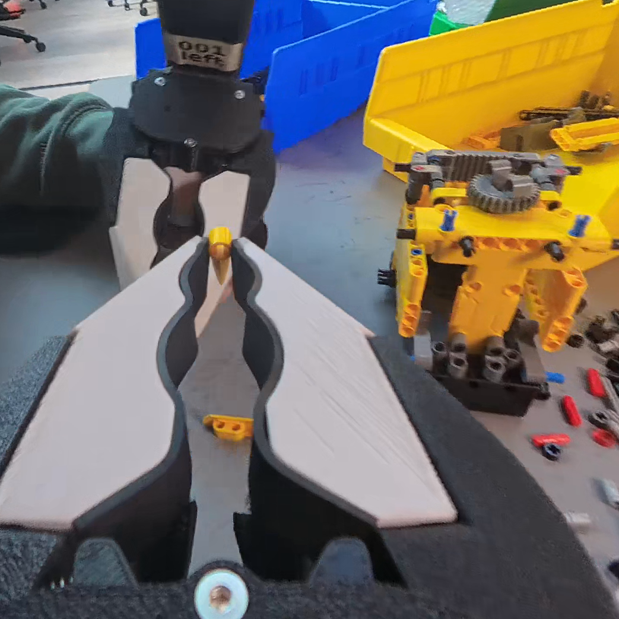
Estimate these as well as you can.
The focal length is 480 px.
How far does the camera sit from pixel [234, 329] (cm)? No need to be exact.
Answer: roughly 30 cm
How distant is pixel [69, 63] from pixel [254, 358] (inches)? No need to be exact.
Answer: roughly 147 in
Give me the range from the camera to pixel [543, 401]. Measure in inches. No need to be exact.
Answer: roughly 11 in
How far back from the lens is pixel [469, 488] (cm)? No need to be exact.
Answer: roughly 7 cm
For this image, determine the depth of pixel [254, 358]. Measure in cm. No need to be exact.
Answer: roughly 11 cm
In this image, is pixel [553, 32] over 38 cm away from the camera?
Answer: yep
